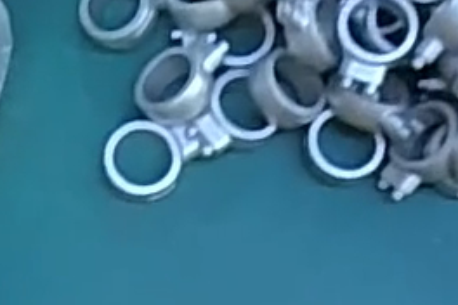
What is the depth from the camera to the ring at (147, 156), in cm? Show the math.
Opposite edges: (101, 161), (184, 161)
True size across the line of sight ≈ 2.8 cm
Size in the image = 184 − 101 = 83 px
Focal length ≈ 1010 px
Depth = focal length × true size ÷ size in the image = 1010 × 2.8 ÷ 83 = 34.1 cm
